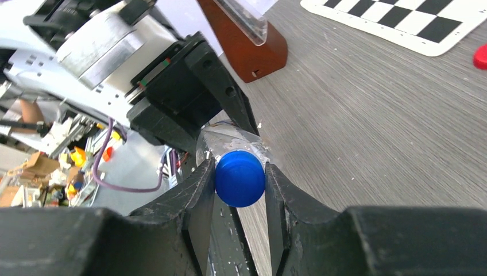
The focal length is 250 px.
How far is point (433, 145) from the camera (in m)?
0.274
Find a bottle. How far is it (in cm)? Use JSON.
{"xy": [230, 141], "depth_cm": 19.2}
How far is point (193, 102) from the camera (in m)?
0.227
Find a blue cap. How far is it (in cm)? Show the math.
Pixel: (240, 175)
Endpoints: (240, 150), (240, 207)
Size in pixels = 207 − 150 = 57 px
Real size ≈ 3.1 cm
Depth = focal length × real size / size in pixels = 250 × 3.1 / 57 = 13.6 cm
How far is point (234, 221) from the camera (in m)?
0.392
